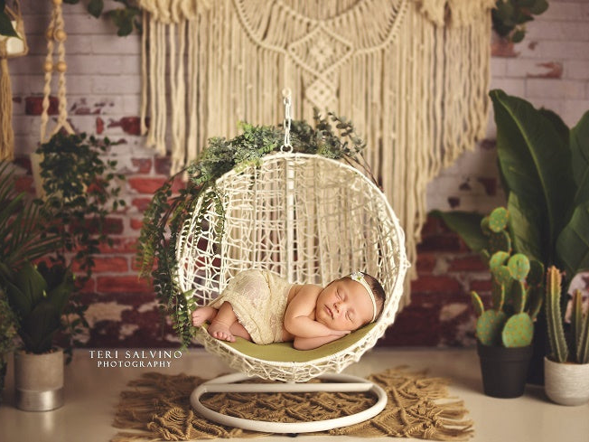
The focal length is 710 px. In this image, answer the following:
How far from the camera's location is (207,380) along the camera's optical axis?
8.76ft

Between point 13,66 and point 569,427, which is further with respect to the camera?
point 13,66

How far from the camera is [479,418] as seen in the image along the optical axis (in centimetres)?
231

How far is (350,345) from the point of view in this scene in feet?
6.71

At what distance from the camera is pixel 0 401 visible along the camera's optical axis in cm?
240

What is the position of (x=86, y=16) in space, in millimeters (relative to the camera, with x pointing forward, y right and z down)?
(3001, -884, -867)

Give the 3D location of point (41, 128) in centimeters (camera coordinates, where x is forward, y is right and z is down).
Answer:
(291, -104, -38)

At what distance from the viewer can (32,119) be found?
3.04 m

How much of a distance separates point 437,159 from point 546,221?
57 cm

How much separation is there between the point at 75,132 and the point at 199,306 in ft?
3.91

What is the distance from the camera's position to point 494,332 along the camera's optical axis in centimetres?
254

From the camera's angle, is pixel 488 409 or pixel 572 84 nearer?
pixel 488 409

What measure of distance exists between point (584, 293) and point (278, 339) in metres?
1.62

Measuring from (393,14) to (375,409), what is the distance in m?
1.66

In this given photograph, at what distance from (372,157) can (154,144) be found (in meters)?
0.94

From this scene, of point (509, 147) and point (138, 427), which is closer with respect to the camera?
point (138, 427)

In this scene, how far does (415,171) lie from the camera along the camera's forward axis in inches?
120

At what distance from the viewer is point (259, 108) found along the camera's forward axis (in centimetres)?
299

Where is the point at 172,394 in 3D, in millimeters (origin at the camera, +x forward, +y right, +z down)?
(2459, -423, 603)

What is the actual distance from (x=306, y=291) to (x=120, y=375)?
2.99 ft

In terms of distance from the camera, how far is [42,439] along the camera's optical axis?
208 centimetres
